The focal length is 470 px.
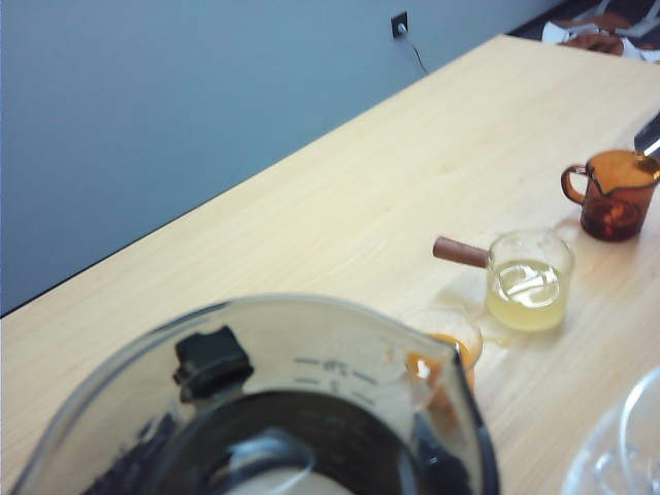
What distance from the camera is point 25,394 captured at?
16.34 inches

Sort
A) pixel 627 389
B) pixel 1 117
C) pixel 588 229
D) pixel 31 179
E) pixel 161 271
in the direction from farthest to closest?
1. pixel 31 179
2. pixel 1 117
3. pixel 161 271
4. pixel 588 229
5. pixel 627 389

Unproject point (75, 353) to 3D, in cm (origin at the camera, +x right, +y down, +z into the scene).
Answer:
(-24.5, 9.8, 43.9)

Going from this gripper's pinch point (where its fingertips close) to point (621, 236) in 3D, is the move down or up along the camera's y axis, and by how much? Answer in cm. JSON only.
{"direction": "up", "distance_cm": 4.8}

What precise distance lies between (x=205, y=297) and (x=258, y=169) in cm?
146.2

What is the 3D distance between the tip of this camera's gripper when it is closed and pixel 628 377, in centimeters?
31.4

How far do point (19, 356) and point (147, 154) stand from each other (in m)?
1.238

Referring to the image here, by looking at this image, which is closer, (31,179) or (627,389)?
(627,389)

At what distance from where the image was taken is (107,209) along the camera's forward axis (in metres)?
1.585

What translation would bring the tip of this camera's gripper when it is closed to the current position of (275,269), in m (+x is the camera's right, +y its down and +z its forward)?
(-0.054, -0.017, 0.376)

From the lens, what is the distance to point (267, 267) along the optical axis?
0.476 metres

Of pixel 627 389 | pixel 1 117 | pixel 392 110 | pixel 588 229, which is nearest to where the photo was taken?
pixel 627 389

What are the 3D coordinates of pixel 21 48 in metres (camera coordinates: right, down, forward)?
(-0.831, -0.523, 1.222)

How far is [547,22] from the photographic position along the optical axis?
8.610 feet

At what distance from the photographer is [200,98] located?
1.589m

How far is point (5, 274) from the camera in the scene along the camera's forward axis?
1515 mm

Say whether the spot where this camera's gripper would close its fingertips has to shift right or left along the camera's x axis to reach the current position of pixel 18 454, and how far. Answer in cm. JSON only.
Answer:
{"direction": "left", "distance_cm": 24.6}

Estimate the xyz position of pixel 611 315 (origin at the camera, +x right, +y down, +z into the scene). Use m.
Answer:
(0.210, 0.051, 0.363)

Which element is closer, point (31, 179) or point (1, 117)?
point (1, 117)

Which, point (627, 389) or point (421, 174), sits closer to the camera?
point (627, 389)

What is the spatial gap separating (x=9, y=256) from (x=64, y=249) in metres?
0.155

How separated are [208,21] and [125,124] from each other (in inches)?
16.49

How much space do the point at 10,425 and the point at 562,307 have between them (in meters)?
0.461

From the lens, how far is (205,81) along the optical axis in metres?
1.575

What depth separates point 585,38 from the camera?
221.8cm

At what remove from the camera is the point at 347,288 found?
0.435 meters

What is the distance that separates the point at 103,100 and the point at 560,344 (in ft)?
4.795
